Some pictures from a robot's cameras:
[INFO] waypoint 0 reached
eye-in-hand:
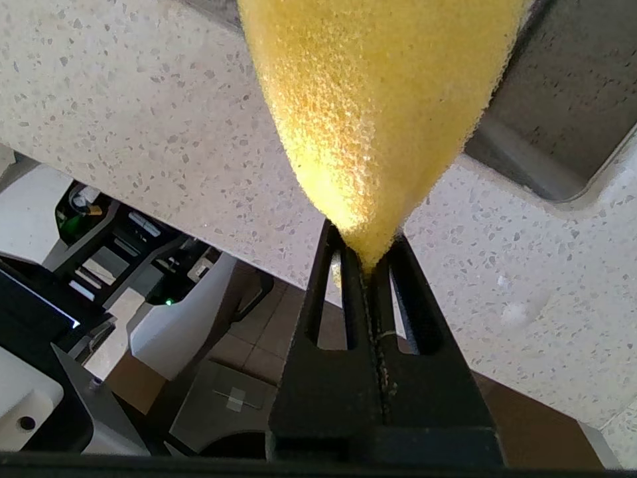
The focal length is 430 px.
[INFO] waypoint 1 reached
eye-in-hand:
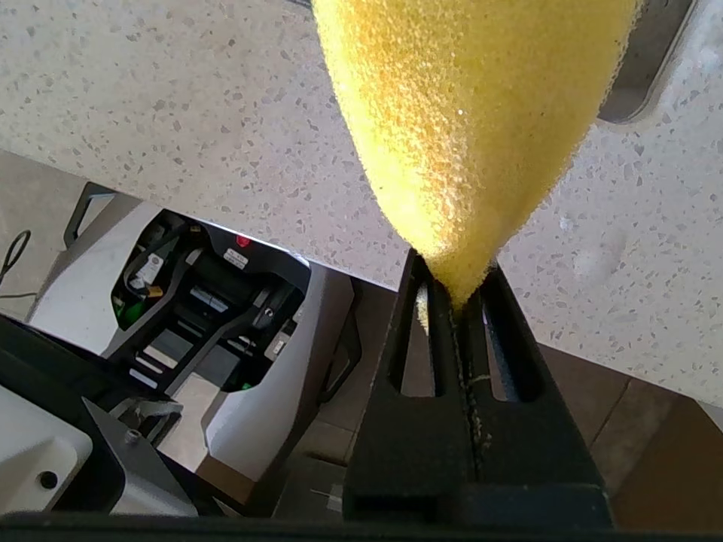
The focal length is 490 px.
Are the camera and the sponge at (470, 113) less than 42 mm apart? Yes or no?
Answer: no
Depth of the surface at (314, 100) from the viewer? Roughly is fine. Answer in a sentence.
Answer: The camera's distance to the surface at (314, 100) comes out to 209 mm.
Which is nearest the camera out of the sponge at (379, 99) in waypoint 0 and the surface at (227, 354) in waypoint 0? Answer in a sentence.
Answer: The nearer to the camera, of the sponge at (379, 99) in waypoint 0 and the surface at (227, 354) in waypoint 0, is the sponge at (379, 99) in waypoint 0.
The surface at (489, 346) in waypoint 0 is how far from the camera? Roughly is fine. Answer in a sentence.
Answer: In camera coordinates, the surface at (489, 346) in waypoint 0 has a depth of 243 mm.
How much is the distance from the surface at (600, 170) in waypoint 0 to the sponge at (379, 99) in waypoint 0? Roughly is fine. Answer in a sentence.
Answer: Measured in 3D, the distance from the surface at (600, 170) in waypoint 0 to the sponge at (379, 99) in waypoint 0 is 180 mm.
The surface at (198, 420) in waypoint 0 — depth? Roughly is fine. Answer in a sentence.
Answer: The surface at (198, 420) in waypoint 0 is at a depth of 1120 mm.
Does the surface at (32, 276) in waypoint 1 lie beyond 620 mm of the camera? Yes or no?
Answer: yes
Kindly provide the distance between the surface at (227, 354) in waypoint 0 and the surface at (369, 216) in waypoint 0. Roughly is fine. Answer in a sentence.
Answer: The segment joining the surface at (227, 354) in waypoint 0 and the surface at (369, 216) in waypoint 0 has a length of 1190 mm.
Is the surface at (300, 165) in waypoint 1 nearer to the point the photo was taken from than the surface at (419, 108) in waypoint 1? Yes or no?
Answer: no
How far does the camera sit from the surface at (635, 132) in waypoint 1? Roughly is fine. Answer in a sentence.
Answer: The distance from the camera to the surface at (635, 132) in waypoint 1 is 190 mm.
